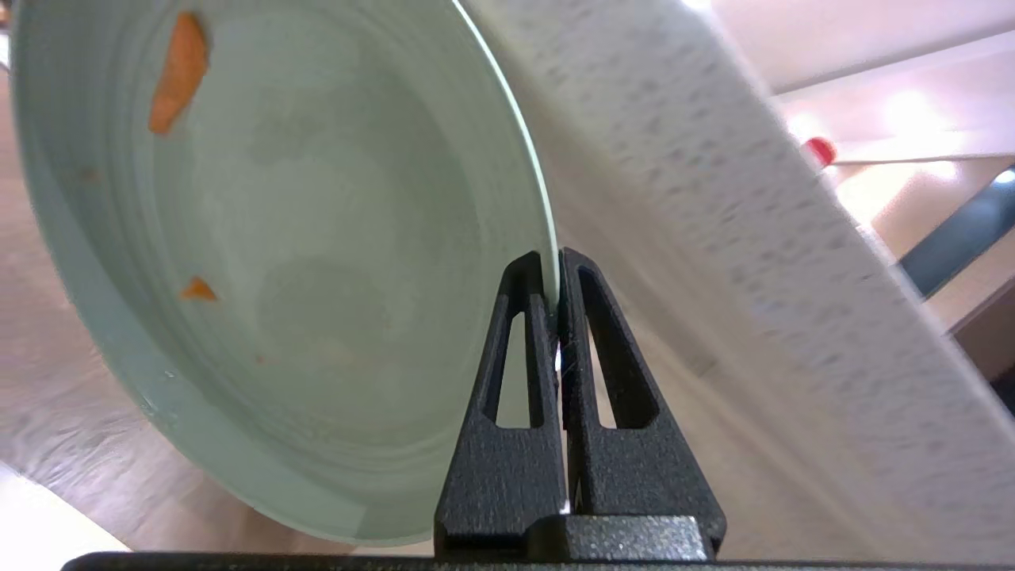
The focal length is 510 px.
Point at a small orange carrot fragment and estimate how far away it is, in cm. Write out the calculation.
Pixel: (185, 68)
Edge pixels: (162, 69), (200, 81)
Size in pixels = sqrt((200 - 162)**2 + (81 - 69)**2) = 40 px
True size ~ 1.3 cm
Depth = focal length * true size / size in pixels = 510 * 1.3 / 40 = 16.6 cm
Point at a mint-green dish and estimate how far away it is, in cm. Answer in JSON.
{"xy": [336, 191], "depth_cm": 17.4}
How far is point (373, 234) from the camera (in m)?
0.173
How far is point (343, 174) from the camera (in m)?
0.171
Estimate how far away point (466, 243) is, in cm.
16.0
